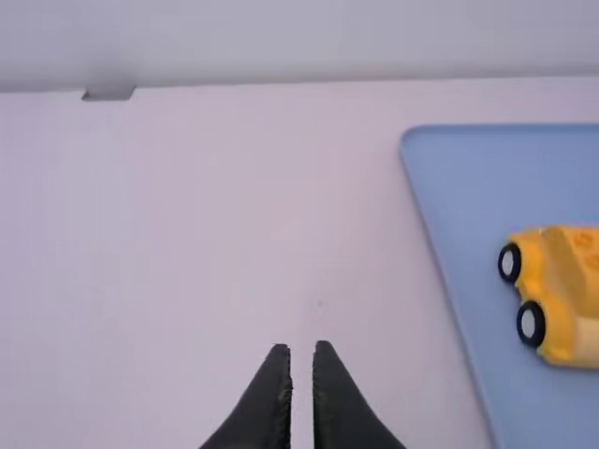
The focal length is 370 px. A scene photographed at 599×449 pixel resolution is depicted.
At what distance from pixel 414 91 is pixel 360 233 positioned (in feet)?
0.902

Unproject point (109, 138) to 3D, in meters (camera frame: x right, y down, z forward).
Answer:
(-0.217, -0.102, 0.414)

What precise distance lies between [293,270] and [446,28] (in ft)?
1.361

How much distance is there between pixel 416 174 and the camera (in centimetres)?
35.7

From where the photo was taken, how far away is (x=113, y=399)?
0.220 meters

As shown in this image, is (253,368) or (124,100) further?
(124,100)

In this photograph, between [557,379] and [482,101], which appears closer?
[557,379]

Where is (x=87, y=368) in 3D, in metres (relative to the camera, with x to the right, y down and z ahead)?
(-0.137, 0.089, 0.233)

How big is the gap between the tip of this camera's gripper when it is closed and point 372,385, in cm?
14.9

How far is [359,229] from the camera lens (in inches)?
12.29

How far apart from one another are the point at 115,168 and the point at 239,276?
197 millimetres

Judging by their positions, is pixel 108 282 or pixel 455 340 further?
pixel 108 282

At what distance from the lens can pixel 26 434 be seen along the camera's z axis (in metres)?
0.208

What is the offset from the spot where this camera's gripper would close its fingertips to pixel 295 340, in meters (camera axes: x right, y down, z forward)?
(-0.004, 0.039, 0.150)

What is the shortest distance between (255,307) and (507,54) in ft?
1.668

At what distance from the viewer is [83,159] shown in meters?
0.387

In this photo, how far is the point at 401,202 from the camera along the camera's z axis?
33.5cm

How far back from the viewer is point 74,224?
320mm

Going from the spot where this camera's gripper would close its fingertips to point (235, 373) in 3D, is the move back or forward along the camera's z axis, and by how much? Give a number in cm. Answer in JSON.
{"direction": "forward", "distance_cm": 13.5}

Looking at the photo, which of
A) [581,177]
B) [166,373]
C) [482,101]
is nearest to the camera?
[166,373]

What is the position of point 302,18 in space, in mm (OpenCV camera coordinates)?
(3, -273, 472)

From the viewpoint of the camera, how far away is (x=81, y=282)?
0.278 metres

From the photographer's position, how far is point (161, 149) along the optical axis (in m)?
0.398

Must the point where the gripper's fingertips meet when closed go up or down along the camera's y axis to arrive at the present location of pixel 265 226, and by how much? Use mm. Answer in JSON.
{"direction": "up", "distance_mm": 37}

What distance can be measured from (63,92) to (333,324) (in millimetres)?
495

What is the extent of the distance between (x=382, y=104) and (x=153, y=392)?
40.1 cm

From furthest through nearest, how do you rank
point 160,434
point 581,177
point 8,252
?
point 581,177 > point 8,252 > point 160,434
